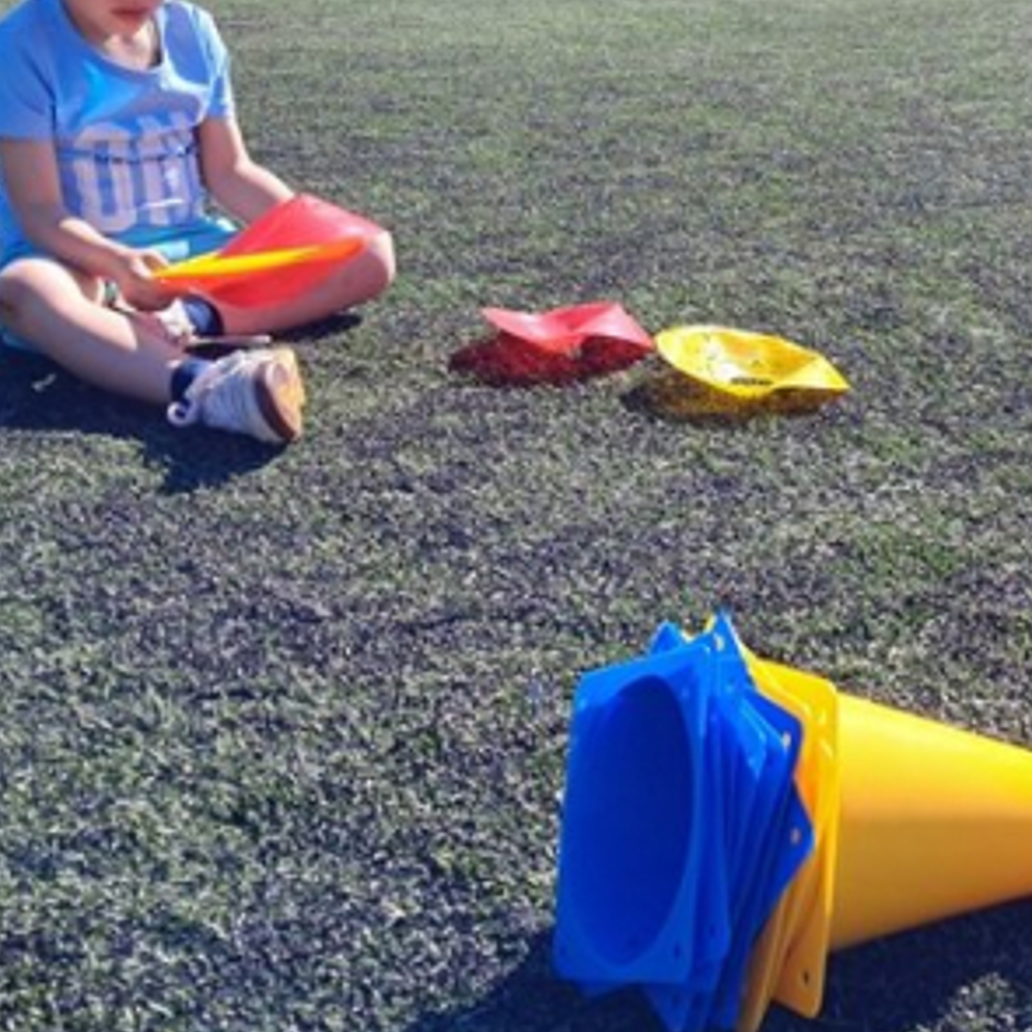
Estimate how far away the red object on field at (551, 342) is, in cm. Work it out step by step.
Edges: (450, 357), (654, 345)
Physical span: about 34.2 cm
Span in pixels = sqrt((654 - 450)^2 + (357 - 345)^2) = 204 px
Focal length: about 1770 px
Distance from the camera = focal length * physical span / span in pixels = 1770 * 34.2 / 204 = 296.7 cm
